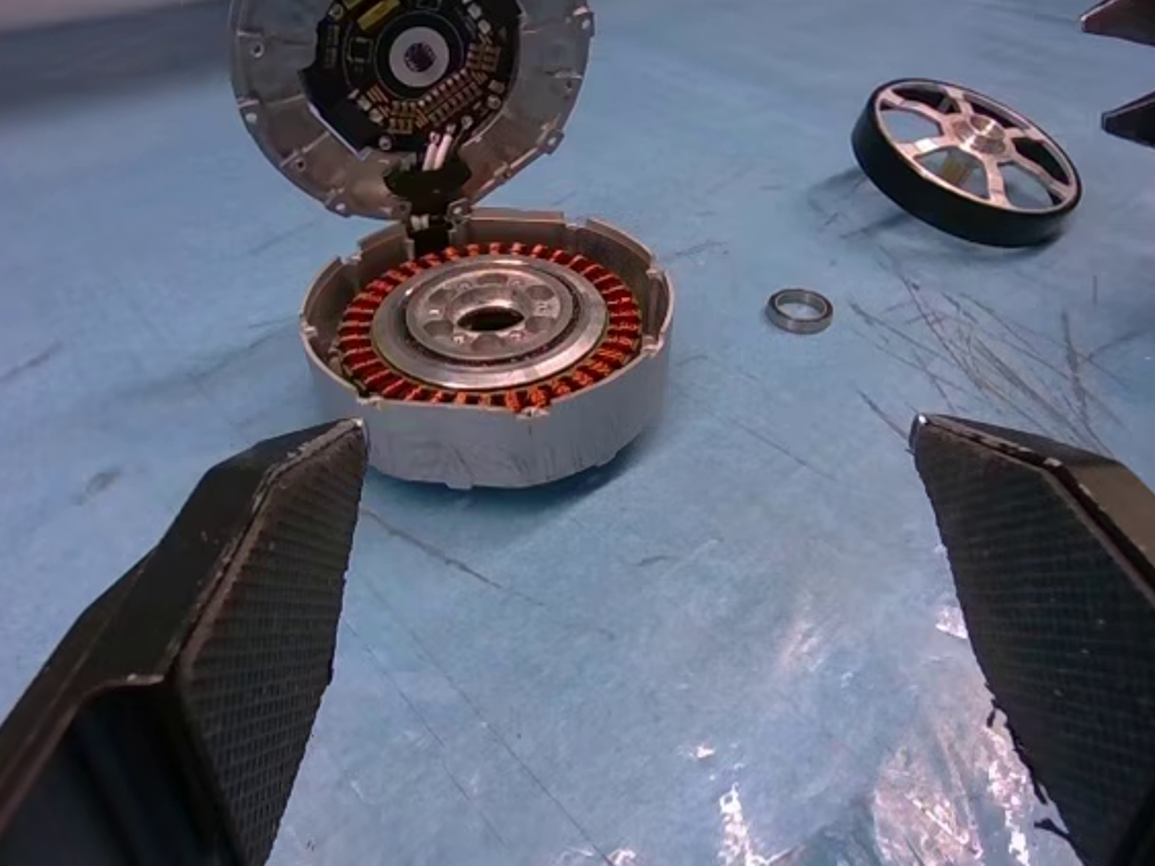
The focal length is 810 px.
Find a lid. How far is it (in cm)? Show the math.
Position in the image: (413, 15)
Edge pixels: (232, 49), (587, 49)
Size in the image = 587 − 232 = 355 px
True size ≈ 9.0 cm
Depth = focal length × true size ÷ size in the image = 810 × 9.0 ÷ 355 = 20.5 cm
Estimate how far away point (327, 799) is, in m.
0.133
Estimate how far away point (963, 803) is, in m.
0.135
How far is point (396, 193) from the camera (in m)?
0.226
